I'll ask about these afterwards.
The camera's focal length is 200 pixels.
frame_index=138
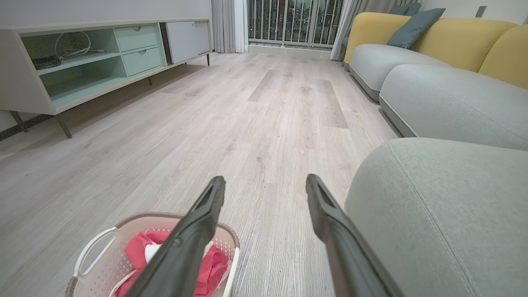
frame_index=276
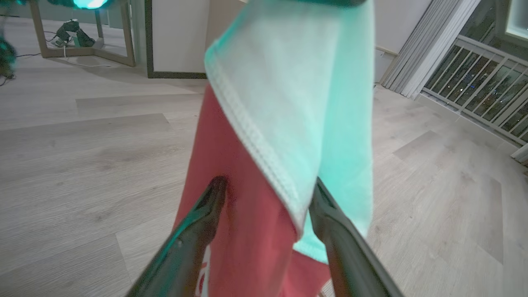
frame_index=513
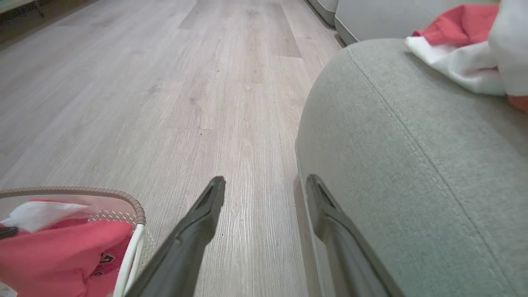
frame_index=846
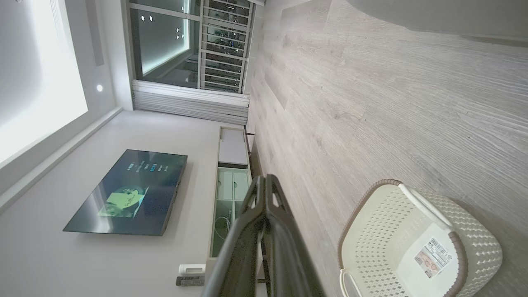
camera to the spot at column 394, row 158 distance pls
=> Approximately 0.60 metres.
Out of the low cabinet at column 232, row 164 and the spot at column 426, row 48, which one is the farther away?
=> That's the low cabinet at column 232, row 164.
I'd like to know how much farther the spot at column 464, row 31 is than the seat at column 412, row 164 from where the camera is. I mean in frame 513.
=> The spot at column 464, row 31 is 0.06 metres farther back.
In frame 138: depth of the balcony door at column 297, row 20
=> Approximately 3.81 metres.
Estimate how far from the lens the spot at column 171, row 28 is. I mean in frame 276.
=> About 1.21 metres from the camera.
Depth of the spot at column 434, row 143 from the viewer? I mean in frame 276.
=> Its depth is about 1.94 metres.
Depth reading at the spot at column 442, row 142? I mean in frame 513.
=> Maybe 0.16 metres.
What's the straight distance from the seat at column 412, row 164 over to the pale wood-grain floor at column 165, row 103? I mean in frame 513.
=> Close to 0.79 metres.
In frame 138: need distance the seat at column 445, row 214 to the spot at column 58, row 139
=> 1.60 metres
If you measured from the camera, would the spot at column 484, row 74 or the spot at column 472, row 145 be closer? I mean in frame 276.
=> That's the spot at column 472, row 145.
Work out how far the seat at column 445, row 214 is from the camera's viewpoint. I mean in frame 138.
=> Estimated at 0.28 metres.
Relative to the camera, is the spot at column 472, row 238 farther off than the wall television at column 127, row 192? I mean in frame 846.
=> no
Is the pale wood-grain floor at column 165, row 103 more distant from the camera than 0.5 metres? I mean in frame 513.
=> yes
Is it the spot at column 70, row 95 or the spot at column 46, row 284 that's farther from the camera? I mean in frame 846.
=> The spot at column 70, row 95 lies farther out.
